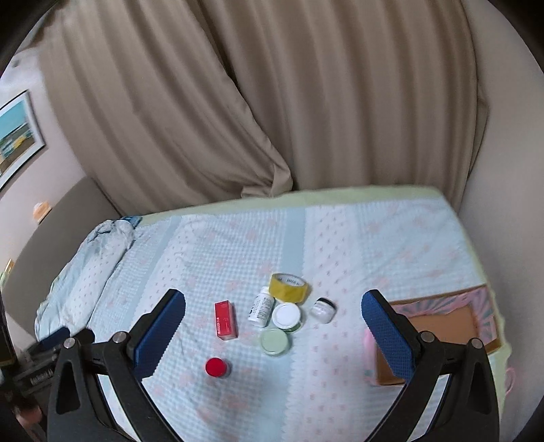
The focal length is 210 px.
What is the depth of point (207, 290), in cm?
63.4
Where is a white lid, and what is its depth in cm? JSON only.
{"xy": [286, 315], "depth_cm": 48.1}
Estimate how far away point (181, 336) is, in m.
0.534
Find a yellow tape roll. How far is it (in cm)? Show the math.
Pixel: (286, 287)
Endpoints: (269, 284), (307, 291)
Span in pixels = sqrt((307 - 269)^2 + (291 - 284)^2) = 39 px
Physical span: about 9.8 cm
Depth = focal length * physical span / span in pixels = 210 * 9.8 / 39 = 52.8 cm
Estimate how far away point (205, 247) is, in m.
0.782
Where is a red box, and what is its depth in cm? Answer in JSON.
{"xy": [225, 320], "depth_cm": 51.9}
